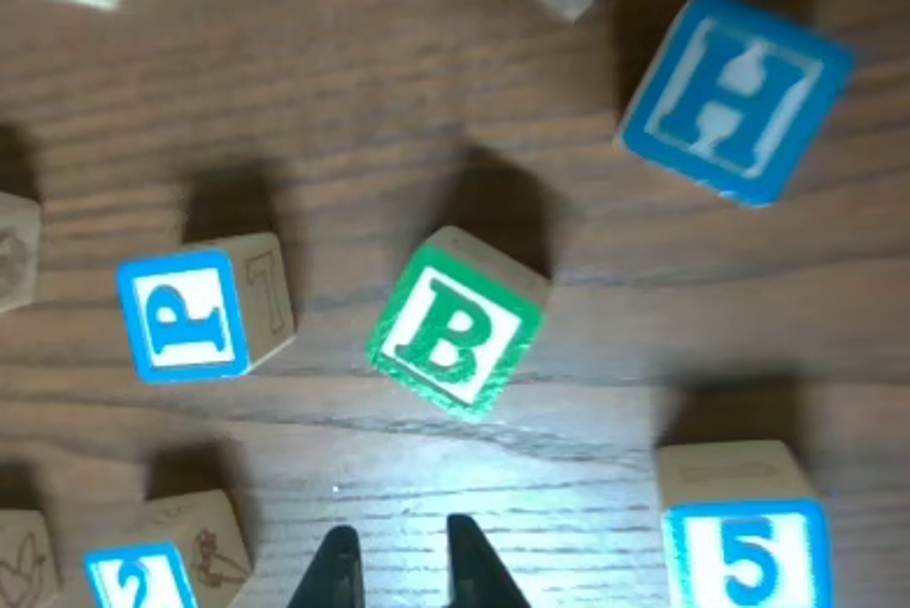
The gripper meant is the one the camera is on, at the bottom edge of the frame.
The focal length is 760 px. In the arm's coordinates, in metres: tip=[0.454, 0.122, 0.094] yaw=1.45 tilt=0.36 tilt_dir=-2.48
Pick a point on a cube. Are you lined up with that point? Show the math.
Cube: at (464, 313)
Where the gripper would land: (467, 412)
Offset right in the picture ≈ -0.001 m
Offset up in the picture ≈ 0.021 m
Picture right, in the arm's axes = (cos(yaw), sin(yaw)) = (cos(1.45), sin(1.45)) = (0.121, 0.993)
Picture up, in the arm's axes = (-sin(yaw), cos(yaw)) = (-0.993, 0.121)
Move = offset right · picture right + offset up · picture up = -0.001 · (0.121, 0.993) + 0.021 · (-0.993, 0.121) = (-0.021, 0.002) m
Goal = tip + move = (0.454, 0.122) + (-0.021, 0.002) = (0.433, 0.124) m
Distance to move = √((-0.021)² + 0.002²) = 0.021 m
Lined up (within 0.02 m)? 0.021 ≥ 0.02, so no
